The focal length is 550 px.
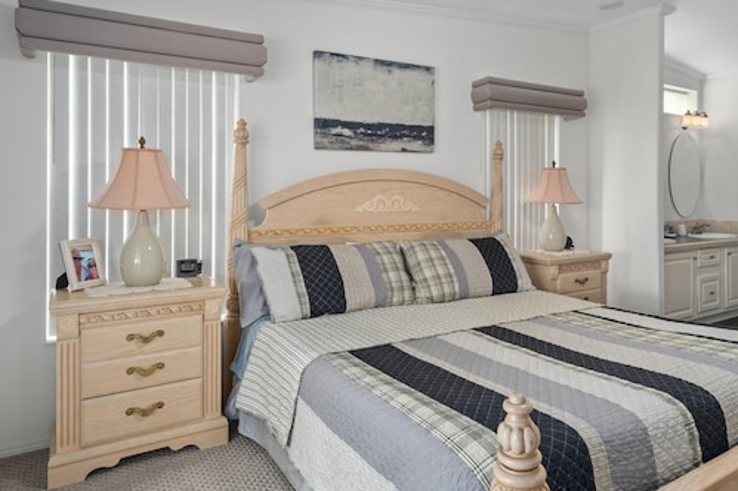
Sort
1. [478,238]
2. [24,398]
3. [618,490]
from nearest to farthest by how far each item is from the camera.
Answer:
1. [618,490]
2. [24,398]
3. [478,238]

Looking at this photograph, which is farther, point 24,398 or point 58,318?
point 24,398

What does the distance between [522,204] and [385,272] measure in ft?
5.31

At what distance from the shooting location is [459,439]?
1332 mm

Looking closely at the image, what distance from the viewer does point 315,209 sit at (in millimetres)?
3258

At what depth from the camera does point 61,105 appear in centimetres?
279

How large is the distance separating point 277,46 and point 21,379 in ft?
7.11

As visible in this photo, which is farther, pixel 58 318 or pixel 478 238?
pixel 478 238

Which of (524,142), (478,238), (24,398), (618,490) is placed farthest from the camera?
(524,142)

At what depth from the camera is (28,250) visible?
9.03 ft

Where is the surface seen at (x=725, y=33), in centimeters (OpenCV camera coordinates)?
(293, -174, 435)

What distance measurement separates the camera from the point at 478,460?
125 centimetres

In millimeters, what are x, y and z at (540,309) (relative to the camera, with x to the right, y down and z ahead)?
(858, 320, 2729)

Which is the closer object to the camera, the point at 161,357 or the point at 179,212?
the point at 161,357

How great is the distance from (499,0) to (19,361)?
3.41 meters

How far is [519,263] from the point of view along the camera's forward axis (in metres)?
3.34

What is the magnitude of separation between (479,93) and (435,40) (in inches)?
18.3

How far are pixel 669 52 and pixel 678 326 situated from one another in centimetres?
357

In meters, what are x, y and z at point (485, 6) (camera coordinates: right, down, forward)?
(0.79, -1.61, 3.65)

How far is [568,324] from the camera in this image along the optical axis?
2.44 m

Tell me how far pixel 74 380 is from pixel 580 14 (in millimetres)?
3833

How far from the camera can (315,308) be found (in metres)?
2.67

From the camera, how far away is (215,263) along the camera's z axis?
3.13 meters
